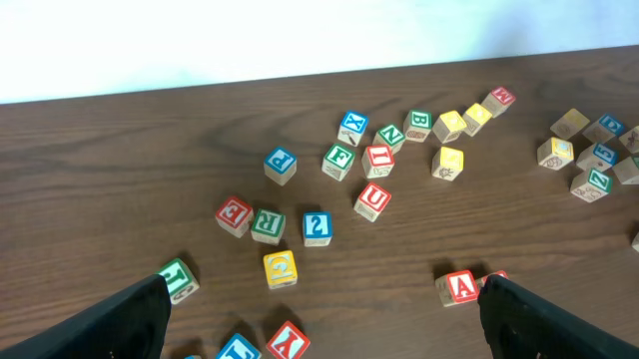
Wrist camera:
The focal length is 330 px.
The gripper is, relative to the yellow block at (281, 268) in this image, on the right.
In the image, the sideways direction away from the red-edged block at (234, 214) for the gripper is right.
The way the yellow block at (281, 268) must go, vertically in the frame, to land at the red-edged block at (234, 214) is up.
